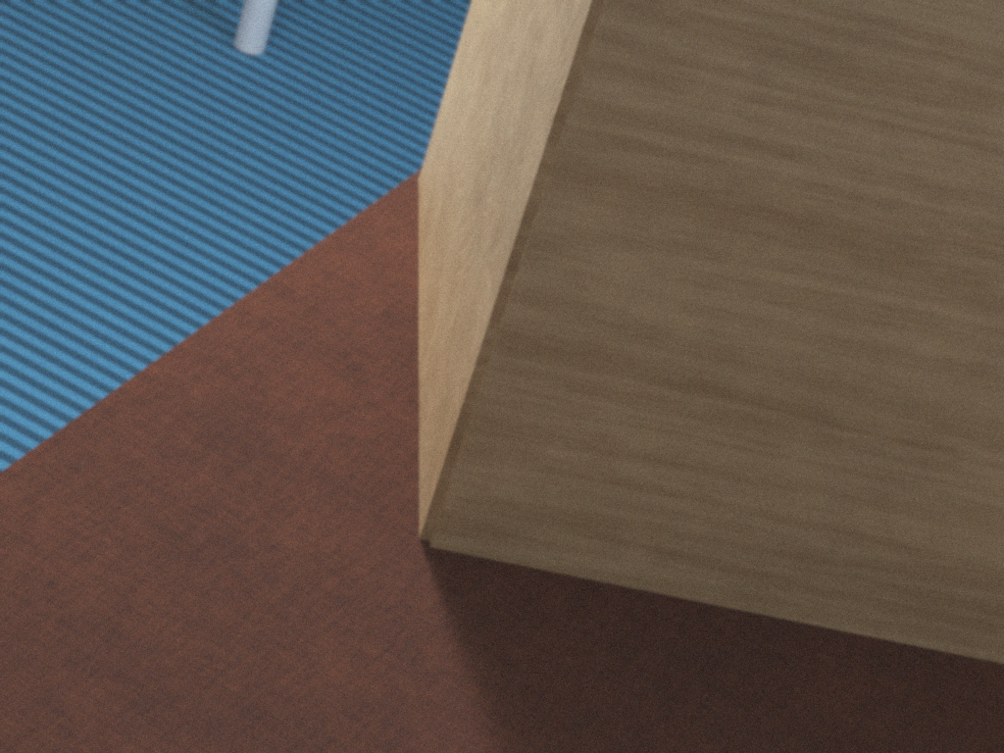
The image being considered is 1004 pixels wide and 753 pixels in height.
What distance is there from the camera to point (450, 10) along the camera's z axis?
3.181m

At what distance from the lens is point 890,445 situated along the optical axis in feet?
3.908

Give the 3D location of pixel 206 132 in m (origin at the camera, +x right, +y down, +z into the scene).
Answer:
(-0.254, -0.209, 2.871)

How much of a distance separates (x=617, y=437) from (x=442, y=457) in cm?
6.4

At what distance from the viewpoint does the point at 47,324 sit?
8.434 feet

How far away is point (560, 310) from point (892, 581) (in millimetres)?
172

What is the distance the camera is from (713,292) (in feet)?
3.785

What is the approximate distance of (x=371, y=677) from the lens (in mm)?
1141

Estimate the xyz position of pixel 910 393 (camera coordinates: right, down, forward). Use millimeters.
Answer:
(144, 6, 1179)

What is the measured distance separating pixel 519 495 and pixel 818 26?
0.695ft

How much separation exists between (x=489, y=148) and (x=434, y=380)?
0.090 metres

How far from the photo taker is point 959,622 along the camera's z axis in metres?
1.237

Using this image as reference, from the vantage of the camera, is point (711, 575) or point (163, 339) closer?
point (711, 575)

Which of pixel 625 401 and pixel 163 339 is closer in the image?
pixel 625 401

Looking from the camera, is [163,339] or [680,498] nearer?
[680,498]

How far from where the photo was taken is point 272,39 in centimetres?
303.9

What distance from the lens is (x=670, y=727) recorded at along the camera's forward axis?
116.3 cm

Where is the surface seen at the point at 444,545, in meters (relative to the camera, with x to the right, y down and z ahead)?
(-0.021, 0.061, 1.212)

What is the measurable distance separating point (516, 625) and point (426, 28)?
1.994 meters

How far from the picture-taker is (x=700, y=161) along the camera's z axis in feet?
3.688

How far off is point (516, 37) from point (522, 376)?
5.58 inches
